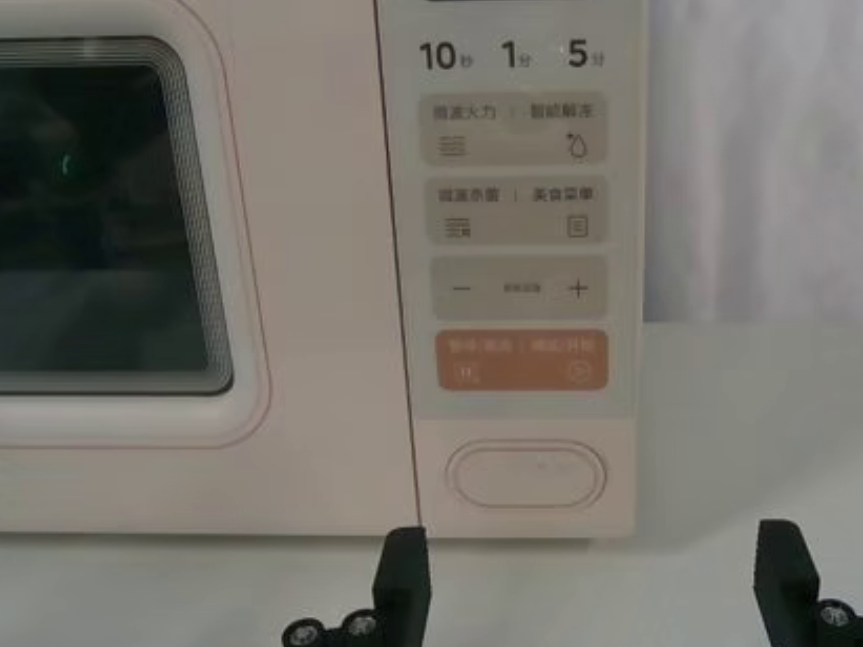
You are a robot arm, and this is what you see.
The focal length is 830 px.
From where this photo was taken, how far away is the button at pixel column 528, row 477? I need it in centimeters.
29.7 cm
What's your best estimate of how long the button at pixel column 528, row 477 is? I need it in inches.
2.3 in
